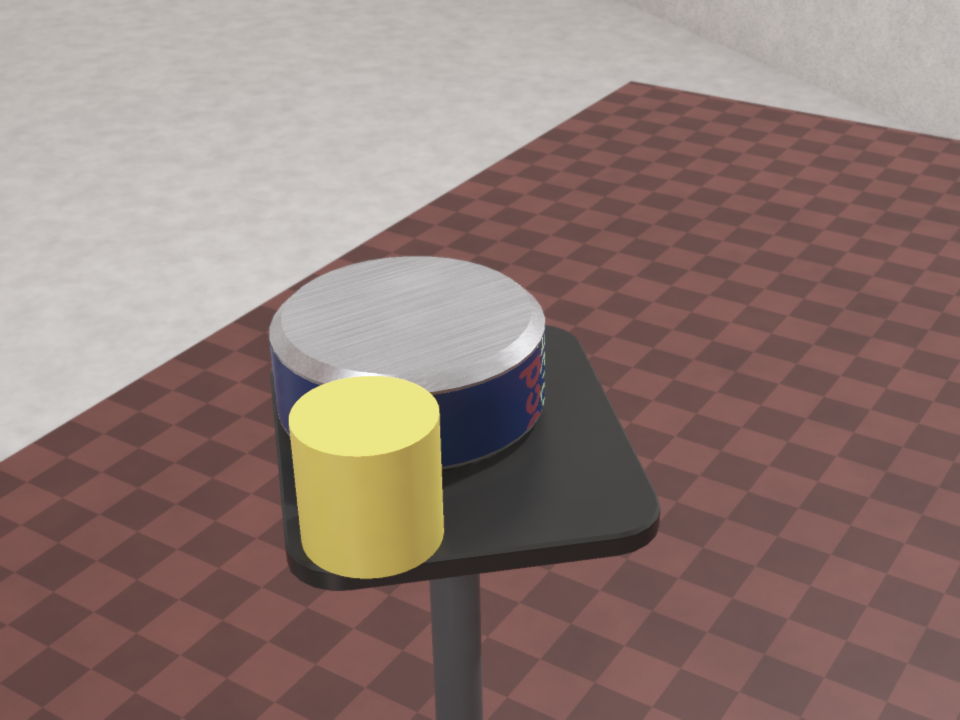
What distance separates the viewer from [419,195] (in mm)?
3061

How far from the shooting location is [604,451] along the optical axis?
0.41m

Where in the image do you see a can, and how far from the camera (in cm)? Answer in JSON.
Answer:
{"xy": [421, 343], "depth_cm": 39.6}

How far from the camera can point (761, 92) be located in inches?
142.80

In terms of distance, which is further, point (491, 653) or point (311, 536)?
point (491, 653)

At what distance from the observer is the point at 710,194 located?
43.47 inches

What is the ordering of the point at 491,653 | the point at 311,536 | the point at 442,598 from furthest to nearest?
1. the point at 491,653
2. the point at 442,598
3. the point at 311,536

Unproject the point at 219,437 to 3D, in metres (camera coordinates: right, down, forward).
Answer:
(-0.155, 0.046, 0.803)

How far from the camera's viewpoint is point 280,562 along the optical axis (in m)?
0.70

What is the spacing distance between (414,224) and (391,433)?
0.73 metres

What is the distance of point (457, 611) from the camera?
446 mm

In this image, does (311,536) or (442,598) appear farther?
(442,598)

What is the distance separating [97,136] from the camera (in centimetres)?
342.7

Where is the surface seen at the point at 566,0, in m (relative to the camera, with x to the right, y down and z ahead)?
(0.286, -1.190, 4.451)

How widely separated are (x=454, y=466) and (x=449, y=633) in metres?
0.08

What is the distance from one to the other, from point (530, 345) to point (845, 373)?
1.652 feet

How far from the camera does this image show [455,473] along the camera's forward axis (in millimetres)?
399

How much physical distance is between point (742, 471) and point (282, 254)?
213.7 cm
